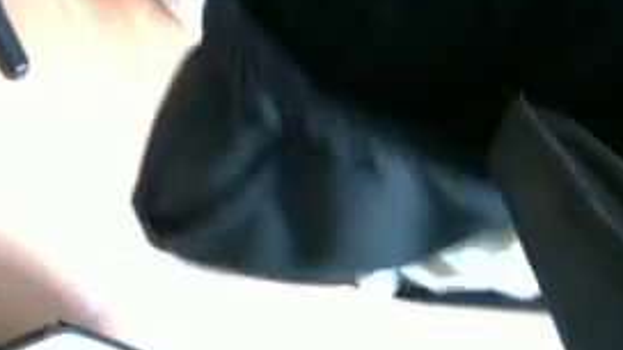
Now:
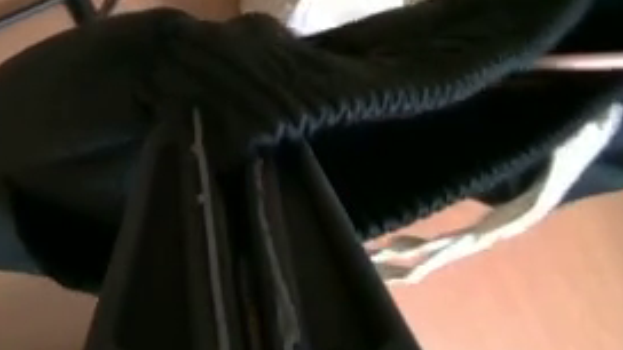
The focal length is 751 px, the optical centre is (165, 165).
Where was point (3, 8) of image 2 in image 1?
out of view
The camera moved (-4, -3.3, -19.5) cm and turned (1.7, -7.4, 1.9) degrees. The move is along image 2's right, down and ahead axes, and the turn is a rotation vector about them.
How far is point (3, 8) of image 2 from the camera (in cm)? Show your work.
In image 1: out of view, so can't triangulate
Estimated depth: about 138.4 cm
